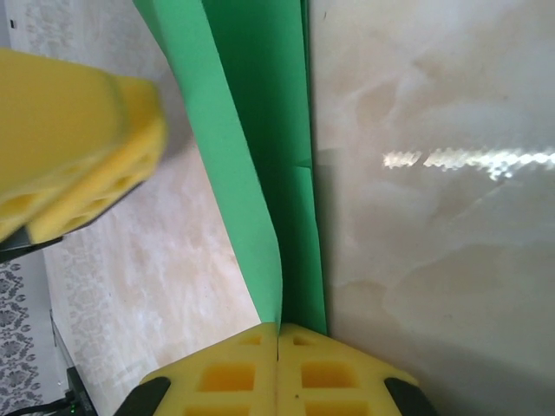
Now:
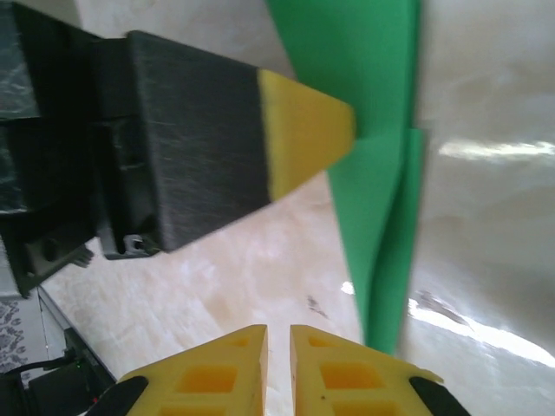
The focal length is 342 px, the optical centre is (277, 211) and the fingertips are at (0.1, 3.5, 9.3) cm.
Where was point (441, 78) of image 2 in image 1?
[340, 89]
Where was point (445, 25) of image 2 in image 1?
[338, 19]
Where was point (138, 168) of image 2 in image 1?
out of view
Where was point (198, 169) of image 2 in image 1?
out of view
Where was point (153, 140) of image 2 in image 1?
out of view
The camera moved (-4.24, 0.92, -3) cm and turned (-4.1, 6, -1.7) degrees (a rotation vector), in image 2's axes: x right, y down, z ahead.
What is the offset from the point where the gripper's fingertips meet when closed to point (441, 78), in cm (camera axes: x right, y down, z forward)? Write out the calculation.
Same point in image 1: (340, 89)
Lens distortion: small
Corrected for the turn = (340, 89) rotated by (4.1, -6, 1.7) degrees = (309, 64)
Parallax in x = 309 - 441 = -132 px
Pixels from centre = 309 - 277 = 32 px
Depth = (focal length * move right - pixels from centre * move ahead) / parallax = (342 * (-4.24) - 32 * (-3)) / (-132) = (-1450.08 - (-96)) / (-132) = -1354.08 / (-132) = 10.3 cm
Right of the camera = (x - centre x) * depth / focal length = (441 - 277) * 10.3 / 342 = 4.9 cm
Down from the camera = (y - centre y) * depth / focal length = (78 - 211) * 10.3 / 342 = -4.0 cm
Offset = (right, down, depth) - fingertips = (4.9, -4.0, 10.3) - (0.1, 3.5, 9.3) = (4.8, -7.5, 1.0) cm
Would closing now pinch that exact spot? no
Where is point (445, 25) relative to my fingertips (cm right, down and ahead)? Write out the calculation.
Same point in image 1: (338, 19)
Lens distortion: small
Corrected for the turn = (338, 19) rotated by (4.1, -6, 1.7) degrees = (310, -10)
Parallax in x = 310 - 445 = -135 px
Pixels from centre = 310 - 277 = 33 px
Depth = (focal length * move right - pixels from centre * move ahead) / parallax = (342 * (-4.24) - 33 * (-3)) / (-135) = (-1450.08 - (-99)) / (-135) = -1351.08 / (-135) = 10.0 cm
Right of the camera = (x - centre x) * depth / focal length = (445 - 277) * 10.0 / 342 = 4.9 cm
Down from the camera = (y - centre y) * depth / focal length = (25 - 211) * 10.0 / 342 = -5.4 cm
Offset = (right, down, depth) - fingertips = (4.9, -5.4, 10.0) - (0.1, 3.5, 9.3) = (4.8, -8.9, 0.7) cm
Would closing now pinch that exact spot? no
